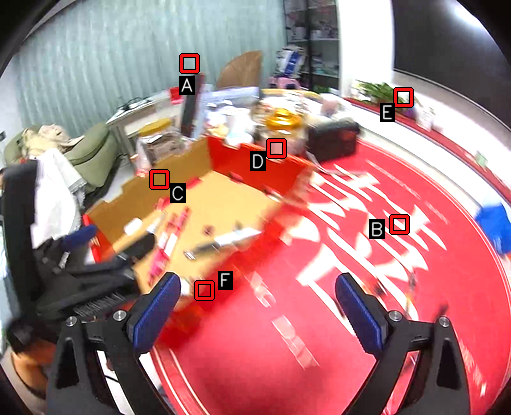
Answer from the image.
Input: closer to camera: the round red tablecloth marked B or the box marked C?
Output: the round red tablecloth
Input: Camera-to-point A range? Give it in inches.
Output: roughly 60.7 inches
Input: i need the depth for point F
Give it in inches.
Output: roughly 6.5 inches
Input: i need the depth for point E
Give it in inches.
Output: roughly 46.4 inches
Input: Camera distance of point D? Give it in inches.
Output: roughly 16.5 inches
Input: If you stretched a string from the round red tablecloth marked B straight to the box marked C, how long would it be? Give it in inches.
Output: roughly 17.3 inches
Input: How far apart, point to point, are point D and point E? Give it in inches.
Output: roughly 71.1 inches
